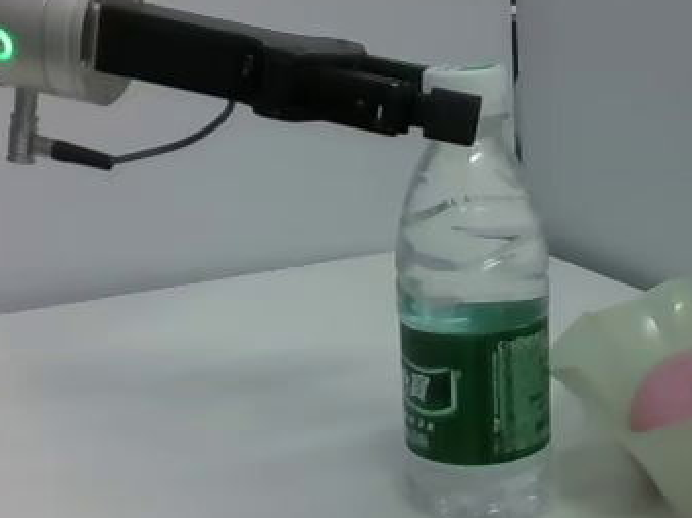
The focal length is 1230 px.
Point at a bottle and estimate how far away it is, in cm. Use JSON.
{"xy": [472, 249], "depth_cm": 45.8}
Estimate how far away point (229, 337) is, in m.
0.738
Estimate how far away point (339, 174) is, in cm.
89.4
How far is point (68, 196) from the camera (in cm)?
82.4
